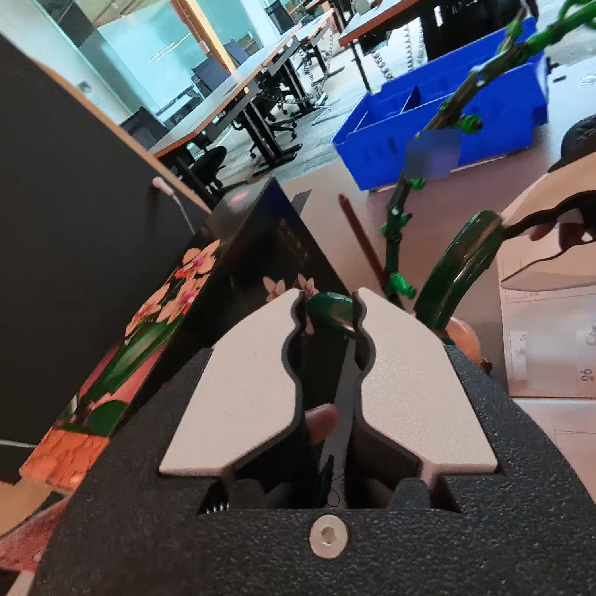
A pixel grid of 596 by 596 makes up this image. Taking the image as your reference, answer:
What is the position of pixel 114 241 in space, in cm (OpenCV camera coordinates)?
(-16.1, -4.9, 30.8)

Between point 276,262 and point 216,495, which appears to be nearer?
point 216,495

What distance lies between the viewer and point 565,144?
37.3 cm

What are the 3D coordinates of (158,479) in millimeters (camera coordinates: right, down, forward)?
(-27, 35, 63)

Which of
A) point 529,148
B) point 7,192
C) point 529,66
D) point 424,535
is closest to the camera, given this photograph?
point 424,535

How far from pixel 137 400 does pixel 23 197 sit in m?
0.210

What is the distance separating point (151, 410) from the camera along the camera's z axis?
79 millimetres

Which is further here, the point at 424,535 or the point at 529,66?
the point at 529,66

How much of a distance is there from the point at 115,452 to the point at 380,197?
55.8 centimetres

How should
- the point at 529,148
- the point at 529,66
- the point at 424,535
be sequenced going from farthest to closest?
the point at 529,148, the point at 529,66, the point at 424,535

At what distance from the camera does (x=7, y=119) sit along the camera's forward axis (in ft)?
0.941

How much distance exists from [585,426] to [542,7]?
12.272ft

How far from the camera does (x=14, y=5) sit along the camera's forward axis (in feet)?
14.154

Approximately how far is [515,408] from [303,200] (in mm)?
693

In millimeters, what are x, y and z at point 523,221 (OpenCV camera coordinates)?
(143, -48, 191)

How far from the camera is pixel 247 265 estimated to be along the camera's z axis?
0.252m

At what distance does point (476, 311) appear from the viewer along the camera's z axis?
1.007ft

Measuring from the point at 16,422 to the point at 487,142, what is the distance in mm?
583

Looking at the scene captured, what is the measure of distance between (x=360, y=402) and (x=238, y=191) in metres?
0.278

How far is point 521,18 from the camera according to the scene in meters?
0.137

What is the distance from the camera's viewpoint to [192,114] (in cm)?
288.7

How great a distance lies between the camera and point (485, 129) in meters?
0.423
